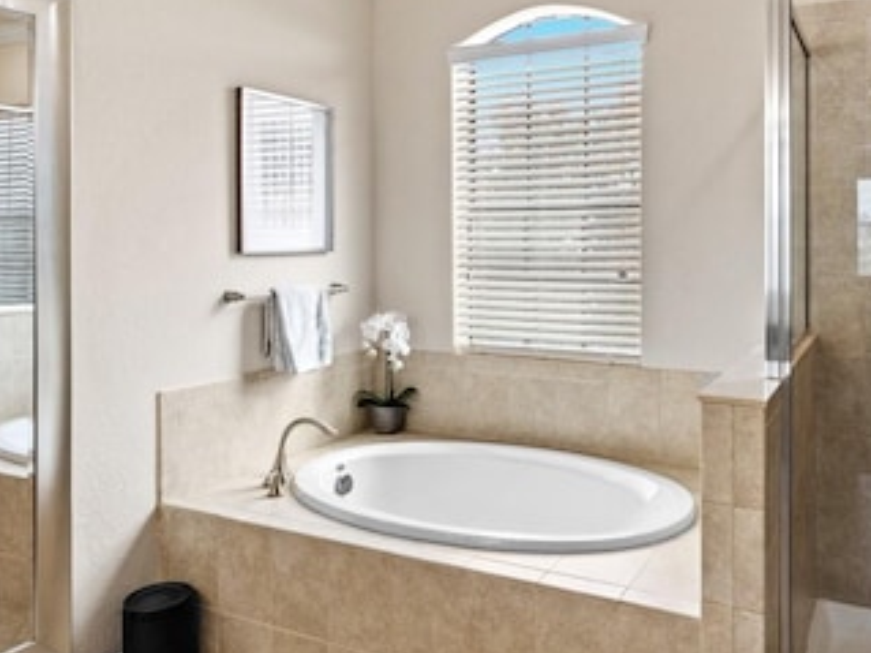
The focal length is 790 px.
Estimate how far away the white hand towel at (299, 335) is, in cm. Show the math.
Edges: (299, 285), (299, 374)
Actual size ≈ 32.5 cm
Size in pixels = 374 − 285 = 89 px
Distance = focal length × actual size ÷ size in pixels = 790 × 32.5 ÷ 89 = 288.5 cm
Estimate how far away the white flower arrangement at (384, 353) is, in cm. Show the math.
Edges: (390, 311), (387, 405)
Actual size ≈ 39.5 cm
Size in pixels = √((390 − 387)² + (405 − 311)²) = 94 px
Distance = focal length × actual size ÷ size in pixels = 790 × 39.5 ÷ 94 = 332.0 cm
